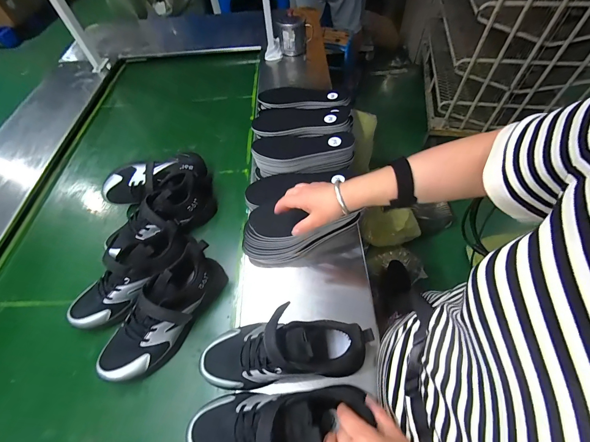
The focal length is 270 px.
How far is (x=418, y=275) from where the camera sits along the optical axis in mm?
1126

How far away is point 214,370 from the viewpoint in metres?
0.40

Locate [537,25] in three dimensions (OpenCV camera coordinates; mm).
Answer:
(922, -744, 1045)

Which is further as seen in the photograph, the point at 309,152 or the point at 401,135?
the point at 401,135

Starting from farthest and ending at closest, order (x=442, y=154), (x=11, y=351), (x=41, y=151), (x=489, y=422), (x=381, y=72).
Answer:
(x=381, y=72) > (x=41, y=151) > (x=11, y=351) > (x=442, y=154) > (x=489, y=422)

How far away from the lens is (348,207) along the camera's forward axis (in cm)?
39.6

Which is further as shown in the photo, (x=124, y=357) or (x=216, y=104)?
(x=216, y=104)

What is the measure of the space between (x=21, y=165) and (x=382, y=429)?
40.34 inches

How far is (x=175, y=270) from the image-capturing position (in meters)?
0.46

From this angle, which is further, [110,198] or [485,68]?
[485,68]

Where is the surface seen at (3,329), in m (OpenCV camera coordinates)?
(-0.556, 0.208, 0.522)

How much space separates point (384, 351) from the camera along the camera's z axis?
40.6 centimetres

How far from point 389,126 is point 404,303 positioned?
3.875 ft

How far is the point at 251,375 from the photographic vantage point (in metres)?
0.38

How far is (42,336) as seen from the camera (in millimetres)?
512

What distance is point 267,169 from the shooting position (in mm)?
597

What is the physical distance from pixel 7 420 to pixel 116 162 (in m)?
0.59

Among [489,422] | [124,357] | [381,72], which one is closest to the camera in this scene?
[489,422]

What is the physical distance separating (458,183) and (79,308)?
637 millimetres

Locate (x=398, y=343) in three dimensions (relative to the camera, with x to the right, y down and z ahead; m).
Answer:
(0.142, 0.168, 0.376)

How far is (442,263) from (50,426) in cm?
160.7

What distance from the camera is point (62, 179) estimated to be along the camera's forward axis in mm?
738

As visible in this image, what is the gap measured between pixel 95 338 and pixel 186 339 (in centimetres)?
16.3
